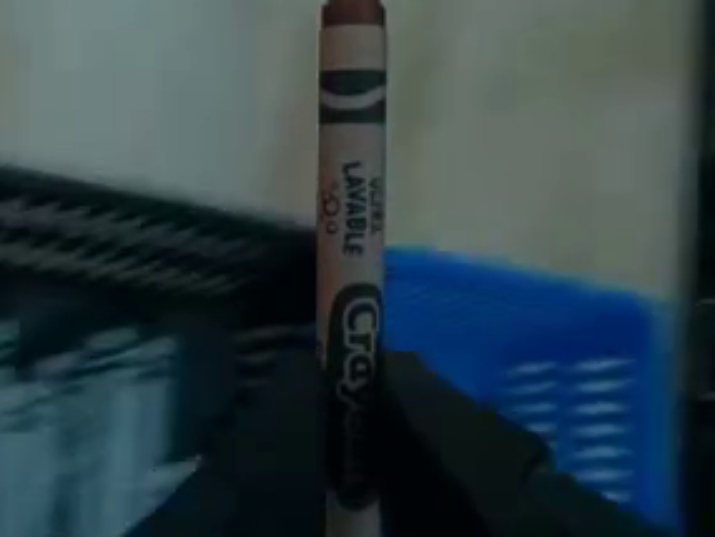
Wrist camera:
Estimate how far the black tray at (63, 392) lies from the surface at (11, 106) in the physical scene.
About 7.9 cm
distance camera the black tray at (63, 392)
About 20.6 cm
Based on this photo, what's the distance between the surface at (410, 242) and the surface at (518, 51)?
About 10.3 cm
How far apart are the surface at (292, 493) and the surface at (277, 257) in real space, point to point?
About 15.8 cm
